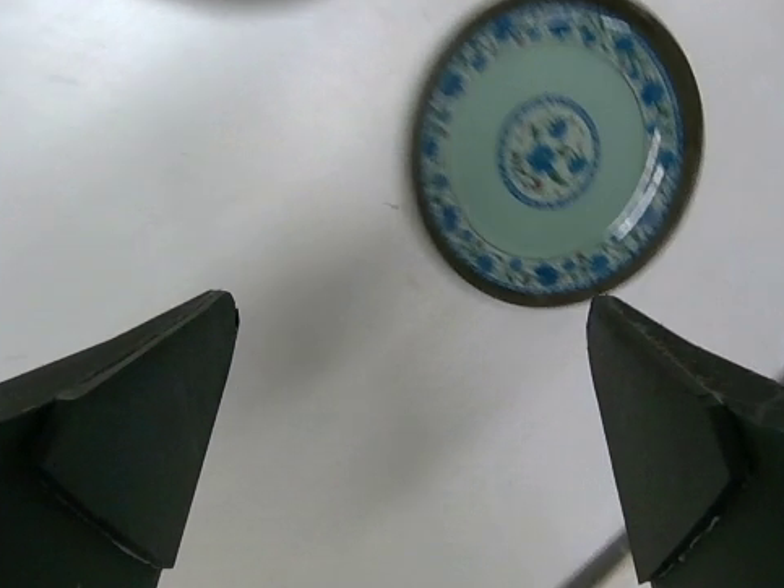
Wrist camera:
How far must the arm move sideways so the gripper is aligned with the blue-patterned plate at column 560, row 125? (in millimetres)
right 67 mm
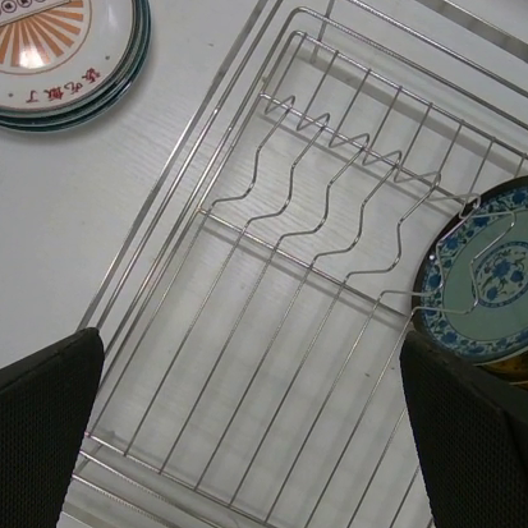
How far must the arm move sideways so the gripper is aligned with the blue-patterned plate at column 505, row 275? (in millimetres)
right 173 mm
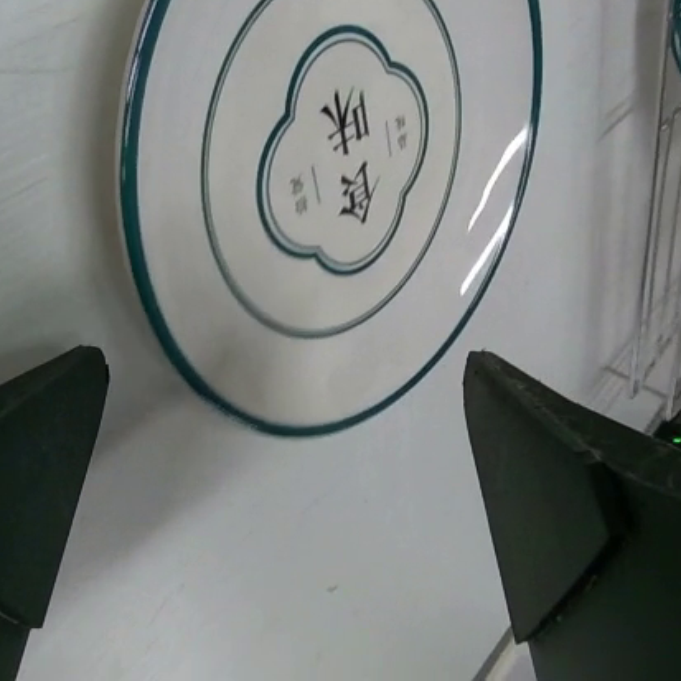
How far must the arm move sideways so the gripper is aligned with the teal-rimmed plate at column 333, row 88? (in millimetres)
right 13 mm
